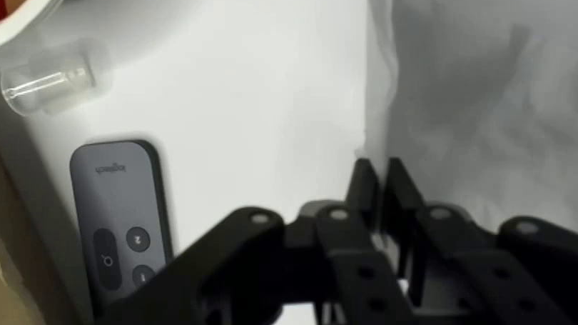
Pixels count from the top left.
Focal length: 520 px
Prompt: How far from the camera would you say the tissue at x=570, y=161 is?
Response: Approximately 8.5 in

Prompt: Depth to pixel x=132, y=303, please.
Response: Approximately 3.8 in

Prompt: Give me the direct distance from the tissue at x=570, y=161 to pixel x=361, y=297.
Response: Approximately 6.3 in

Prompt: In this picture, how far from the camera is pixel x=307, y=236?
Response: Approximately 4.8 in

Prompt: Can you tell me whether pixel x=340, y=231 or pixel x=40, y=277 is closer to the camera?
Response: Pixel x=340, y=231

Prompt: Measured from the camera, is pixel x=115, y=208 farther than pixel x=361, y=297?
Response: Yep

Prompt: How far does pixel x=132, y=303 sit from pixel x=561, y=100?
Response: Approximately 7.4 in

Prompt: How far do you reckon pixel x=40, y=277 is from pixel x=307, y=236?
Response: Approximately 7.6 in

